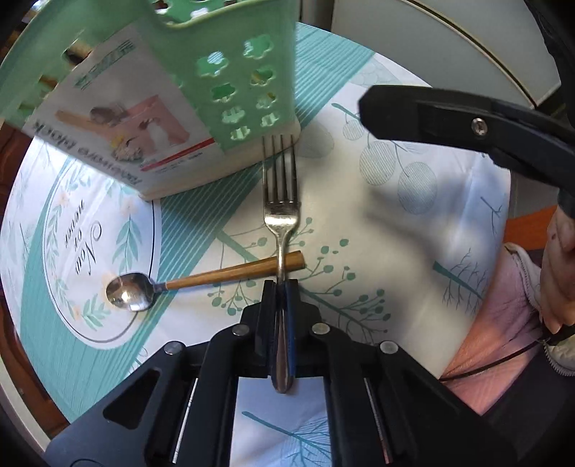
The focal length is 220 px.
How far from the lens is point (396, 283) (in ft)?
0.43

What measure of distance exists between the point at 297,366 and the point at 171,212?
134 mm

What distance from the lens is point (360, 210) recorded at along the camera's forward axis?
0.452 ft

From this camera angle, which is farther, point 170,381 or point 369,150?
point 369,150

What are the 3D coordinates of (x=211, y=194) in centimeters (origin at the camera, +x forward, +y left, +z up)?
(14.7, 5.2, 2.4)

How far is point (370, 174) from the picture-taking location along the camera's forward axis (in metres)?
0.14

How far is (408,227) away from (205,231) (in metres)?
0.14

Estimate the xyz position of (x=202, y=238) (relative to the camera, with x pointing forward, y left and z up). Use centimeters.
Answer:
(14.3, 5.7, -0.7)

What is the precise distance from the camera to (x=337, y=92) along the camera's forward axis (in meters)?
0.15

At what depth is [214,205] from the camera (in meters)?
0.15

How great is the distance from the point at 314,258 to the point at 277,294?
3.2 cm

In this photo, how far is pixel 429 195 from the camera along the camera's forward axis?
0.13 meters

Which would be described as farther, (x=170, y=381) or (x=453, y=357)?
(x=453, y=357)

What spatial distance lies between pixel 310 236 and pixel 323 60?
0.535 feet

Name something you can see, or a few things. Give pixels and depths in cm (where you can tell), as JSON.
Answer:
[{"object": "steel fork", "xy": [281, 212], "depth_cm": 13.8}, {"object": "patterned tablecloth", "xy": [377, 223], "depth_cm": 13.6}, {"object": "spoon", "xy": [130, 295]}, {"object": "green utensil holder", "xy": [230, 90]}]

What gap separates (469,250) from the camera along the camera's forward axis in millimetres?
127

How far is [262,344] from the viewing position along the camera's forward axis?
0.08m
